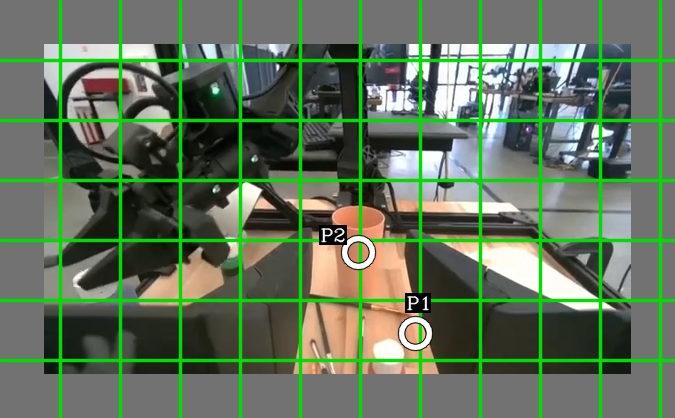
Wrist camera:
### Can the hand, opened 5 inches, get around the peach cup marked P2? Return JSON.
{"value": true}

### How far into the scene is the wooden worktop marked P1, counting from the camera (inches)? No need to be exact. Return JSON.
{"value_in": 16}

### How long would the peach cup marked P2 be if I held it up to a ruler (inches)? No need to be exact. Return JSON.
{"value_in": 6}

